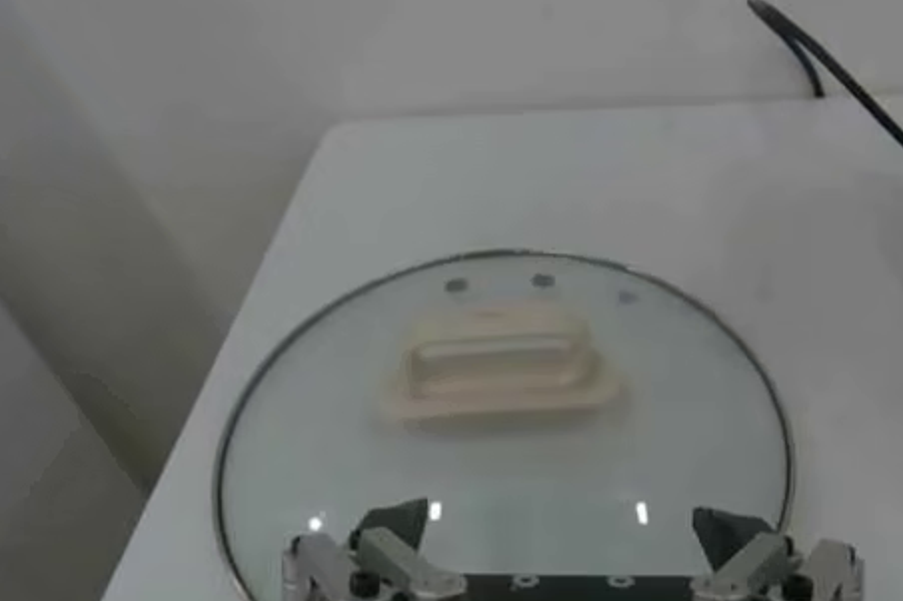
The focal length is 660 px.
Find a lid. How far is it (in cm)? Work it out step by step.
Location: (566, 484)
Opposite edges: (218, 463), (769, 389)
Apparent size = √((769 − 218)² + (463 − 389)²) = 556 px
True size ≈ 28.3 cm
Depth = focal length × true size ÷ apparent size = 660 × 28.3 ÷ 556 = 33.6 cm
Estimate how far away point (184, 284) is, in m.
0.713
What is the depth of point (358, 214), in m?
0.491
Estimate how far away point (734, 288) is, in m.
0.413
